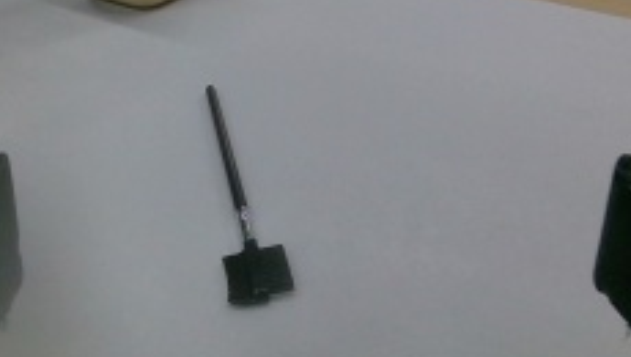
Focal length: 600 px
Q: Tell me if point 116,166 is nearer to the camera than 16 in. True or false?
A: True
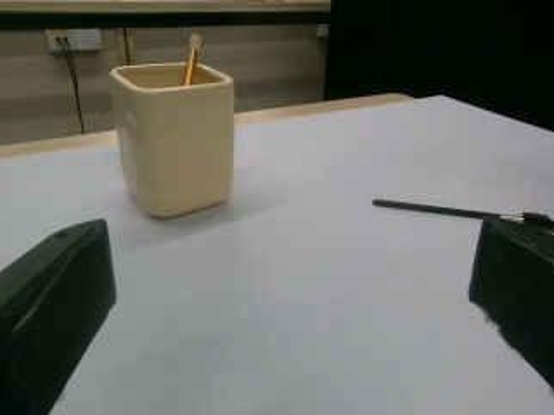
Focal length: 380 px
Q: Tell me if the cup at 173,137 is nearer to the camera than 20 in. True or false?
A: True
